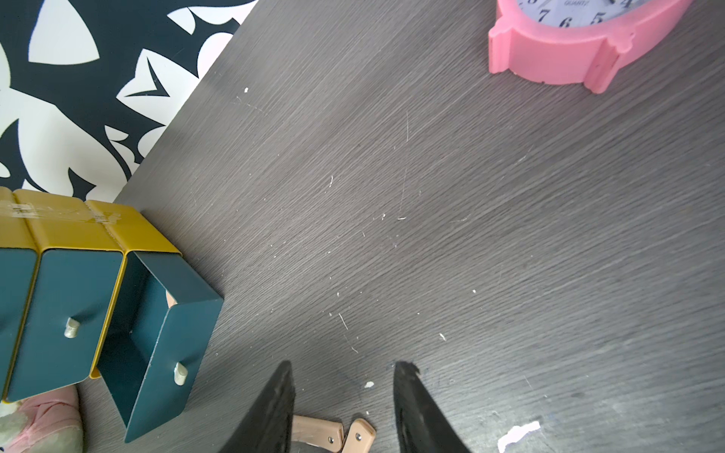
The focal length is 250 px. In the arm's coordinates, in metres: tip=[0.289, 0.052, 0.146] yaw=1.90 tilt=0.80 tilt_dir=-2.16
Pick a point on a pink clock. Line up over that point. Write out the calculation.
Pink clock: at (560, 41)
Going straight down, the gripper lands at: (441, 316)
Error right in the picture: about 0.087 m
Error up in the picture: about 0.165 m
Picture right, in the arm's axes = (cos(yaw), sin(yaw)) = (cos(1.90), sin(1.90)) = (-0.323, 0.946)
Picture up, in the arm's axes = (-sin(yaw), cos(yaw)) = (-0.946, -0.323)
Move = error right * picture right + error up * picture up = 0.087 * (-0.323, 0.946) + 0.165 * (-0.946, -0.323) = (-0.184, 0.029) m
Goal = tip + move = (0.289, 0.052) + (-0.184, 0.029) = (0.105, 0.081) m
Distance to move = sqrt((-0.184)^2 + 0.029^2) = 0.186 m
Lined up before moving (within 0.02 m)? 0.186 >= 0.02, so no
